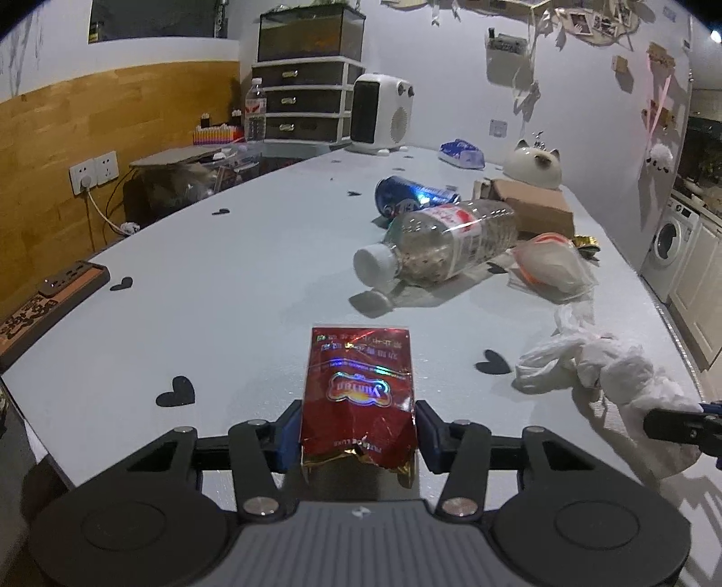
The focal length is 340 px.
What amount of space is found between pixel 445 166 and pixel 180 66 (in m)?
0.965

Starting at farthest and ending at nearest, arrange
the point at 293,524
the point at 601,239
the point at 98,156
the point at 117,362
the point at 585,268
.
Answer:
the point at 98,156 > the point at 601,239 > the point at 585,268 > the point at 117,362 > the point at 293,524

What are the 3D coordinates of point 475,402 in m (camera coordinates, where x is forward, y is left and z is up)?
(0.200, -0.073, -0.046)

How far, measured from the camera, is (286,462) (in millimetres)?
104

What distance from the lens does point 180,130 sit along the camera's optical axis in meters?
0.902

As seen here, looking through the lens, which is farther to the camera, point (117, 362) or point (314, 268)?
point (314, 268)

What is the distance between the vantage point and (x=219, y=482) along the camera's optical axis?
0.147 metres

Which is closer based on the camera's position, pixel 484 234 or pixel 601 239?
pixel 484 234

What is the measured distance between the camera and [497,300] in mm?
296

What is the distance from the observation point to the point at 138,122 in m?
0.732

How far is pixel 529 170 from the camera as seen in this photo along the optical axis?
75.0 cm

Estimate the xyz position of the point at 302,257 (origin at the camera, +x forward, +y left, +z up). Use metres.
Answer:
(0.334, 0.059, 0.073)

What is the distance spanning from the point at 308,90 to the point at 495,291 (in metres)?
0.896

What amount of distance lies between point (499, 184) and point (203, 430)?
17.90 inches

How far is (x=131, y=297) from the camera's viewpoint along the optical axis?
26.5cm

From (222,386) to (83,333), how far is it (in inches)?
6.28

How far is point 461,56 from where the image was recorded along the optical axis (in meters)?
0.773

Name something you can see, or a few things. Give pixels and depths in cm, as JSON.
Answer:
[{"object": "white table", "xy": [226, 280], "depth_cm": 29.3}, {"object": "red foil snack packet", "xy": [359, 375], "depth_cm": 14.8}, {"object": "blue can", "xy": [406, 199], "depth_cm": 37.2}]
